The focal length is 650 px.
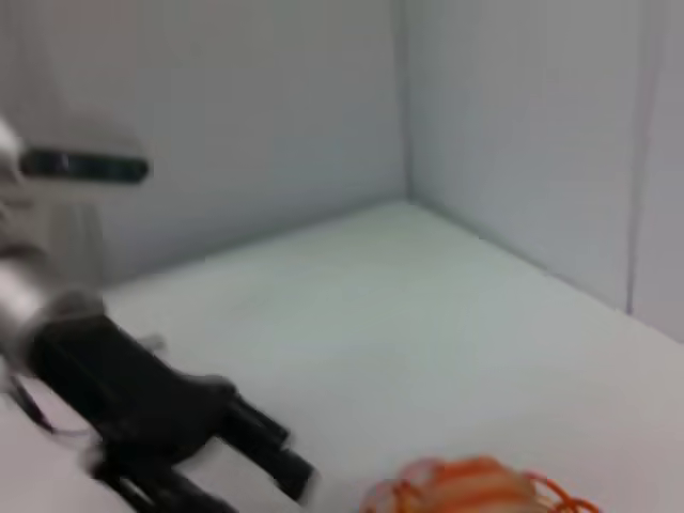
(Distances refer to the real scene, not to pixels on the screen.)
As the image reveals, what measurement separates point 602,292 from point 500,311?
8.9 centimetres

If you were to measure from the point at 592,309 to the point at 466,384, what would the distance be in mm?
146

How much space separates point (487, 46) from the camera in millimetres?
635

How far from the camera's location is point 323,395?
530 millimetres

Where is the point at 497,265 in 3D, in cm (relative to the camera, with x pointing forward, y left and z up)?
(68.2, -15.6, -0.8)

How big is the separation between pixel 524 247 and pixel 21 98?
0.551m

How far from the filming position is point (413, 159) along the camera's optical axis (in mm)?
869

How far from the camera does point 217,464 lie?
480 millimetres

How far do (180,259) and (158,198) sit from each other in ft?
0.276

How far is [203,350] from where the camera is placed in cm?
64.7

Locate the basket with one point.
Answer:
(482, 486)

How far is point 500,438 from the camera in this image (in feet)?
1.448

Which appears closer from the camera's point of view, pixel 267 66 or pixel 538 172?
pixel 538 172

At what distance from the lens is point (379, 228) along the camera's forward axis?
85.6 cm

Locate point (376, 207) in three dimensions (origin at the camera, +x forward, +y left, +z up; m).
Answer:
(0.918, -0.039, 0.071)

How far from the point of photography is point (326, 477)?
443mm

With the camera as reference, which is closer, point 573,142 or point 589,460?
point 589,460

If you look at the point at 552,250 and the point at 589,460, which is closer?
the point at 589,460
